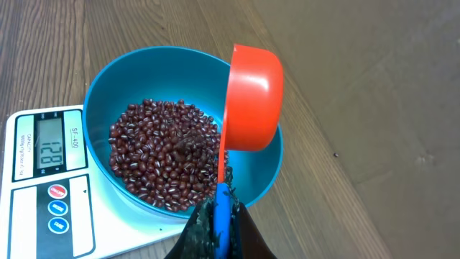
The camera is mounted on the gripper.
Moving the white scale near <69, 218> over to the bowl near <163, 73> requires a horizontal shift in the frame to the right.
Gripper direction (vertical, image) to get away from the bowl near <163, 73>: down.
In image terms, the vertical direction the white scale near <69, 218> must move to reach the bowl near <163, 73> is up.
